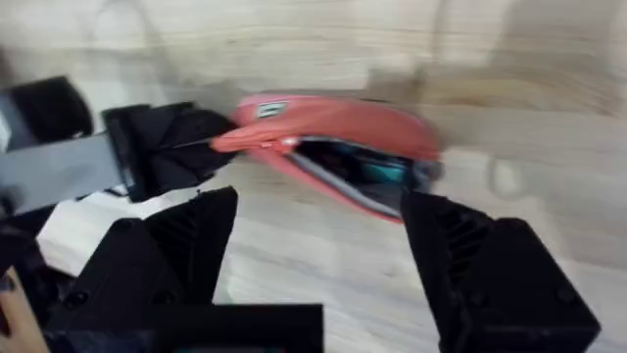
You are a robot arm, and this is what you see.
Estimate the distance from the camera to pixel 87,246.
A) 18.3 inches B) 11.4 inches C) 47.1 inches D) 29.3 inches
-> D) 29.3 inches
Under 30 inches from the camera, pixel 276,68?
A) No B) Yes
-> B) Yes
Can you tell how far pixel 241,239 is from the camera?
A) 20.8 inches B) 37.8 inches
-> A) 20.8 inches
distance from pixel 609,194 to pixel 276,68?
A) 13.1 inches B) 9.3 inches
-> A) 13.1 inches
what depth is pixel 27,156 at
A) 49.3 inches B) 97.4 inches C) 12.6 inches D) 25.0 inches
-> C) 12.6 inches
Need to know the nearer one: pixel 49,18 or pixel 609,194.
A) pixel 49,18 B) pixel 609,194
-> B) pixel 609,194
distance camera pixel 588,261
A) 28.2 inches B) 12.9 inches C) 5.9 inches D) 61.4 inches
-> B) 12.9 inches
How far are pixel 27,156 and pixel 241,239 from each other?
A) 11.0 inches B) 7.7 inches C) 15.7 inches D) 5.3 inches
-> A) 11.0 inches
